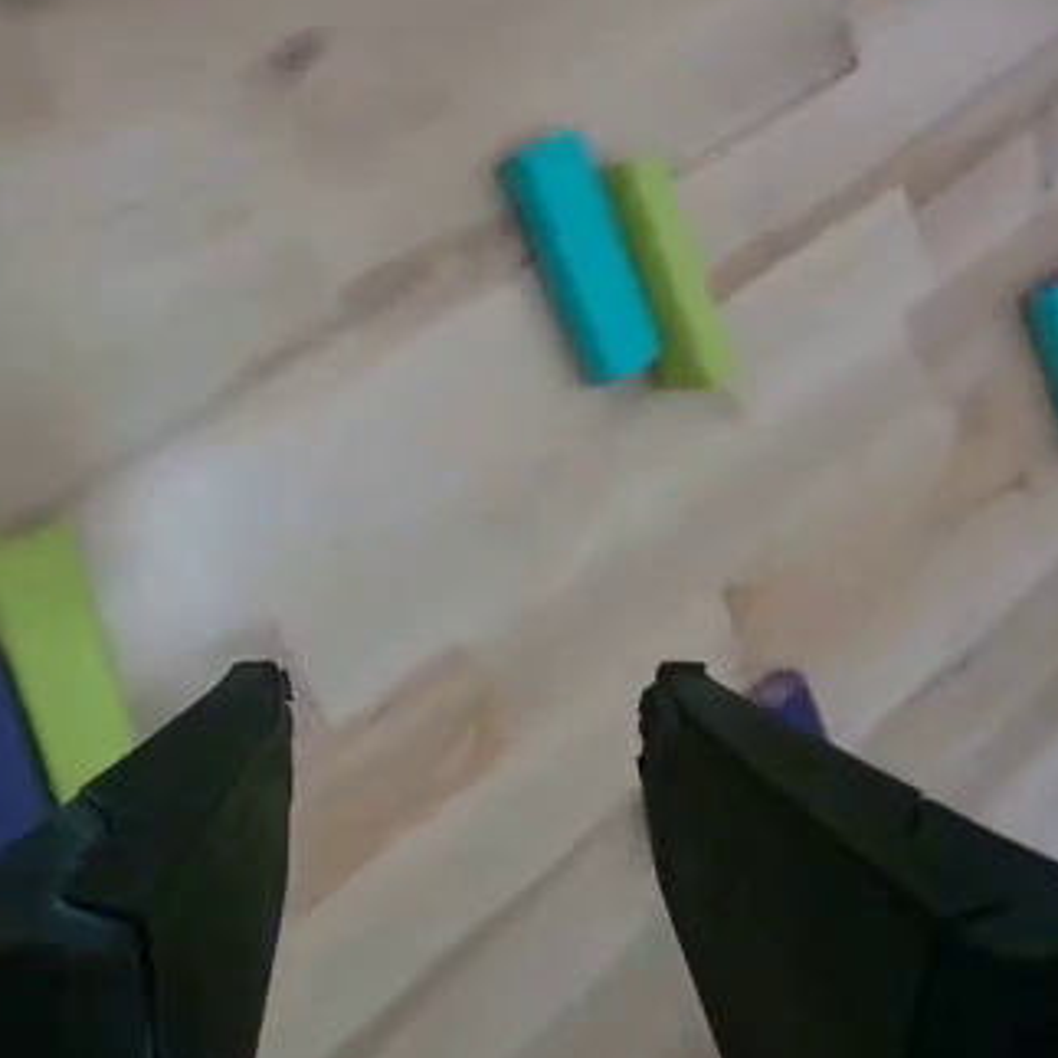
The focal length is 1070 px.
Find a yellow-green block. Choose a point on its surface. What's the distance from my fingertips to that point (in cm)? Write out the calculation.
Where the fingertips would meet: pixel (471, 707), depth: about 11.0 cm
Yellow-green block: pixel (31, 571), depth: about 26.5 cm
Forward = object depth - fingertip depth = 26.5 - 11.0 = 15.5 cm
Right of the fingertips: about -9.5 cm
Down from the fingertips: about -0.7 cm
Total distance = sqrt(forward^2 + right^2 + down^2) = sqrt(15.5^2 + (-9.5)^2 + (-0.7)^2) = 18.2 cm
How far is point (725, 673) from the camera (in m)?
0.375
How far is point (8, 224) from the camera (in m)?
0.267
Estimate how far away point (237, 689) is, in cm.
9.8
